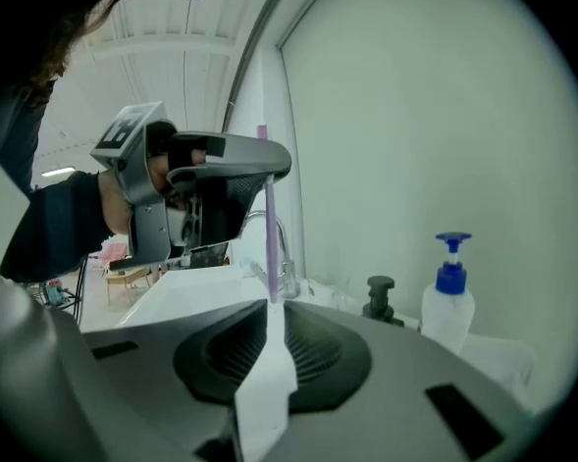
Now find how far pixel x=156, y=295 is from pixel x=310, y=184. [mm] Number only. 823
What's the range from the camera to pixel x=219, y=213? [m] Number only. 0.149
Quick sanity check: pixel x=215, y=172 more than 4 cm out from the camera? yes
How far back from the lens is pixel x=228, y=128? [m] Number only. 1.976
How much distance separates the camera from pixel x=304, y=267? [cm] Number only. 74.9
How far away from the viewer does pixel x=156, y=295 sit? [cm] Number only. 43.1
